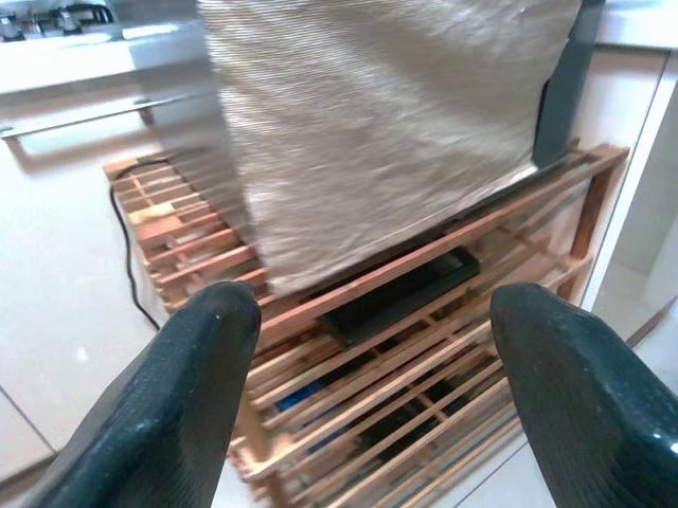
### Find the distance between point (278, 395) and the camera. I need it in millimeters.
500 millimeters.

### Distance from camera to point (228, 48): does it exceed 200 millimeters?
Yes.

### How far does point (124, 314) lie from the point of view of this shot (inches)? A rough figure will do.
34 inches.

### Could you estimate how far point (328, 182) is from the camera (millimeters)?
350 millimeters.

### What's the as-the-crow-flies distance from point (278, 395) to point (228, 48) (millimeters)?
371 millimeters.

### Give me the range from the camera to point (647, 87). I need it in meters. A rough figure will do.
0.55 meters.

